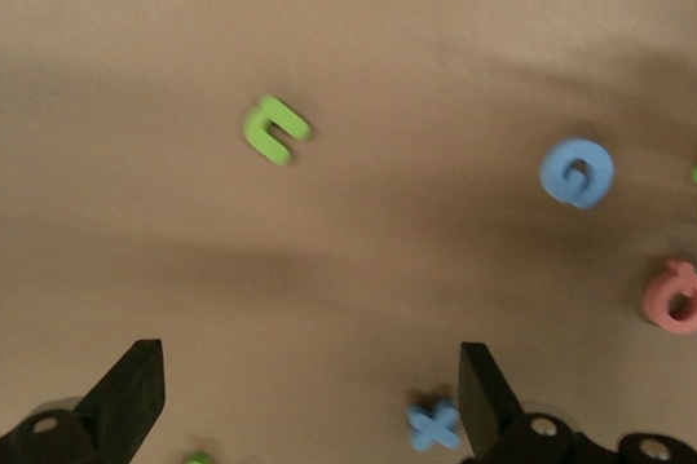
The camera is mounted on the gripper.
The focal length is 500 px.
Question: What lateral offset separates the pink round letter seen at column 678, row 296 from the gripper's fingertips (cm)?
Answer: 18.2 cm to the right

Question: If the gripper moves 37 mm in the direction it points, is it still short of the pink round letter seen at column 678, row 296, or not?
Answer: yep

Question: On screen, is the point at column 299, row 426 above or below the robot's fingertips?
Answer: below

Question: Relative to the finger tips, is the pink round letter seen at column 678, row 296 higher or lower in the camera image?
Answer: higher

